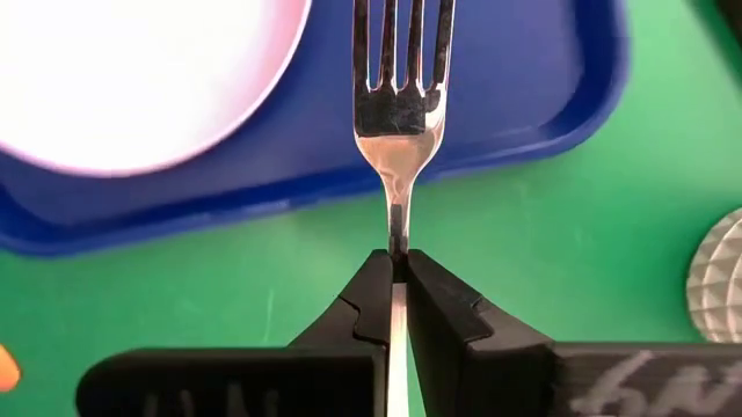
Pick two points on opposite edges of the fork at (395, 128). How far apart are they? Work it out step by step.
True size ≈ 2.4 cm
Edge pixels: (354, 127), (443, 131)
Apparent size = √((443 - 354)² + (131 - 127)²) = 89 px
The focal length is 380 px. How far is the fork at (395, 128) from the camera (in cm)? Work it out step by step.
Depth = focal length · true size / apparent size = 380 · 2.4 / 89 = 10.2 cm
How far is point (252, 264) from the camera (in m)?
0.274
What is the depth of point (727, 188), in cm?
28.2
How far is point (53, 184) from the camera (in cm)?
26.4
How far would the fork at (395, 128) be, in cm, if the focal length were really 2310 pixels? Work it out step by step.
Depth = focal length · true size / apparent size = 2310 · 2.4 / 89 = 62.3 cm
